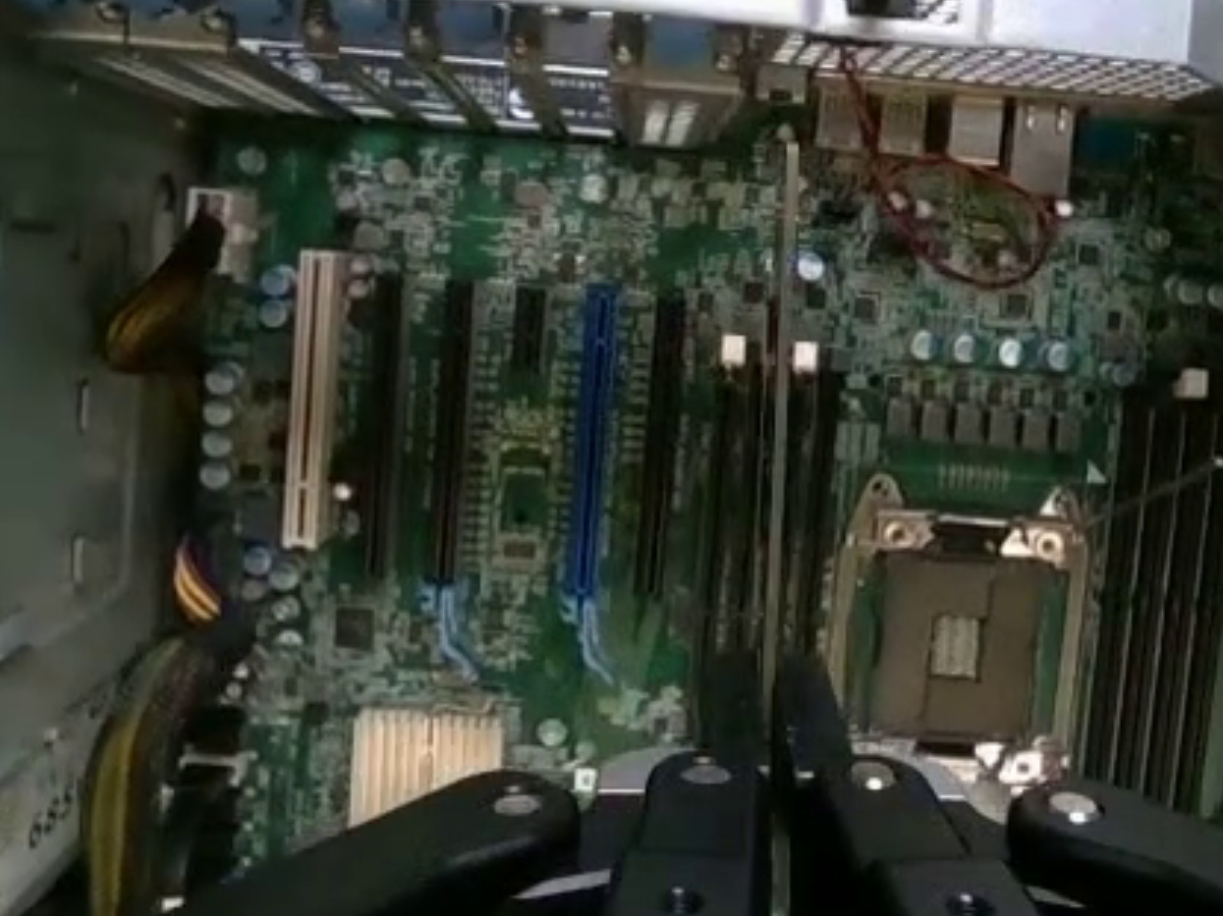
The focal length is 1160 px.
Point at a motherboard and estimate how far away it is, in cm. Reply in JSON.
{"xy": [502, 466], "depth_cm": 34.7}
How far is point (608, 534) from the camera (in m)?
0.350
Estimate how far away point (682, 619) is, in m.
0.351
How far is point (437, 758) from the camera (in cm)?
34.4
